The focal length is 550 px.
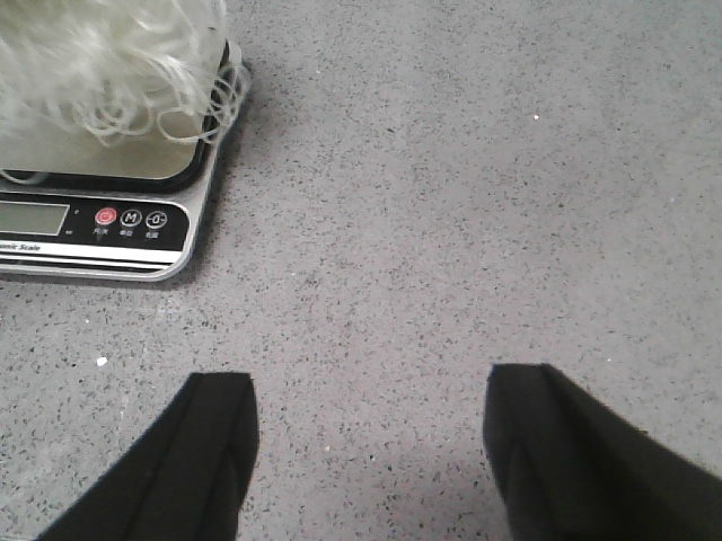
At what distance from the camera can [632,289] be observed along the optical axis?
328 millimetres

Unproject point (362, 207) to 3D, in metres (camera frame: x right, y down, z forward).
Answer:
(0.003, -0.032, 0.356)

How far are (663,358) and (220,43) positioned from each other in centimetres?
33.4

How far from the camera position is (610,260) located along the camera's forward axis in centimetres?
33.8

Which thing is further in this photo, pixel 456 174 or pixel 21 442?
pixel 456 174

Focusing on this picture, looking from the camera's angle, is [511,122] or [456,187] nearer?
[456,187]

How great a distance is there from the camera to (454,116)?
0.401m

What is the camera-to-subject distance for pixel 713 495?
2.73 inches

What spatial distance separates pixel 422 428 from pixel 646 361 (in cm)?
13.0

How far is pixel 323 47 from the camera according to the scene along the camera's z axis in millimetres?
437

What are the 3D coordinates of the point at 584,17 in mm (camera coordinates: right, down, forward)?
(188, -198, 463)

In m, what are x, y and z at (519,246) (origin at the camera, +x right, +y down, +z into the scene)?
(0.100, -0.007, 0.342)

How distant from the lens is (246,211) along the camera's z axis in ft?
1.156

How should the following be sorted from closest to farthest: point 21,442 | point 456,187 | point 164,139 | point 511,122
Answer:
1. point 21,442
2. point 164,139
3. point 456,187
4. point 511,122

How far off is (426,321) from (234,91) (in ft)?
0.689

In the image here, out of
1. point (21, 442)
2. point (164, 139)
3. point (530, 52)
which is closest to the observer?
point (21, 442)

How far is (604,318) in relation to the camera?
31.7 centimetres

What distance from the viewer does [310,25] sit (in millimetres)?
452

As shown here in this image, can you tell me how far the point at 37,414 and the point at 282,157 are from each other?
0.678 feet

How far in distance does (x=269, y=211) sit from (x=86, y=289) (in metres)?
0.115

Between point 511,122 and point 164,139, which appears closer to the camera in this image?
point 164,139

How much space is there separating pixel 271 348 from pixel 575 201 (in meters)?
0.215

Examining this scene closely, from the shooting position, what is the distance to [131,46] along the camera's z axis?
0.962 feet
